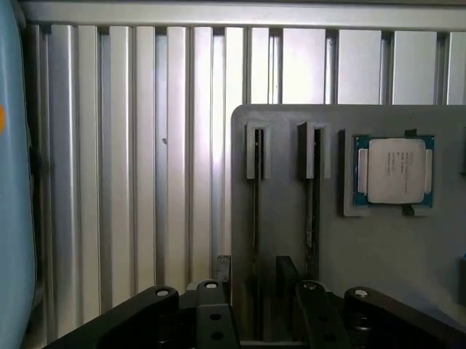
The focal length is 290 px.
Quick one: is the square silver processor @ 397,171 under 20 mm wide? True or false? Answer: false
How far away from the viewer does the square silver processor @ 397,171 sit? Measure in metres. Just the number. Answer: 0.184
